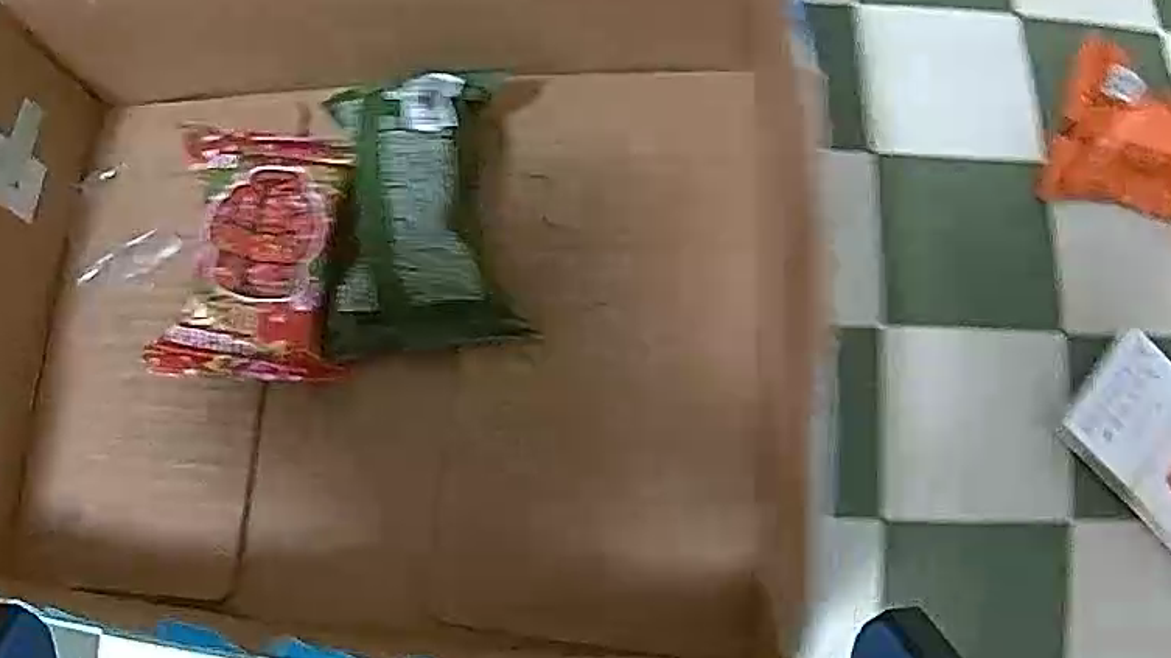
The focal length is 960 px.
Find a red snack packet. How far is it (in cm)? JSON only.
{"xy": [252, 318], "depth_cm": 37.3}
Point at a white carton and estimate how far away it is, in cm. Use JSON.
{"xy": [1142, 423], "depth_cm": 30.0}
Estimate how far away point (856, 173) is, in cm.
36.6
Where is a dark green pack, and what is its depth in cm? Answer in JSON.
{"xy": [408, 241], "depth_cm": 35.1}
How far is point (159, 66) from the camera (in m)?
0.42
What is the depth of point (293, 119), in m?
0.43
